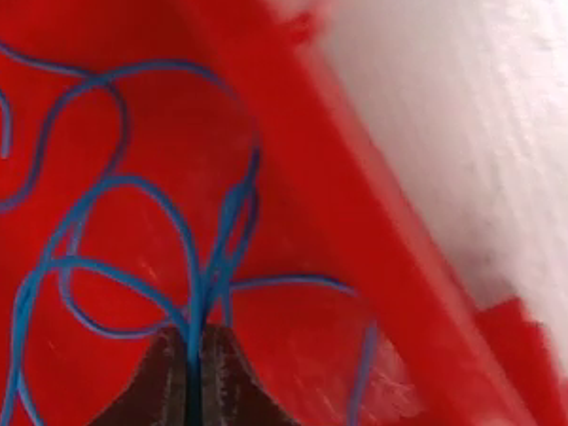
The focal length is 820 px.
Pixel 476,375 has a depth from the camera of 113 millimeters.
From pixel 173,25 to pixel 161,177 it is 34 millimeters.
In this image, the depth of pixel 173,25 is roughly 176 millimeters.
The camera sees pixel 500,281 at a depth of 190 millimeters.
The vector from pixel 476,375 to pixel 500,281 has a length of 81 millimeters.
The distance of pixel 21,243 from pixel 493,406 is about 125 millimeters.
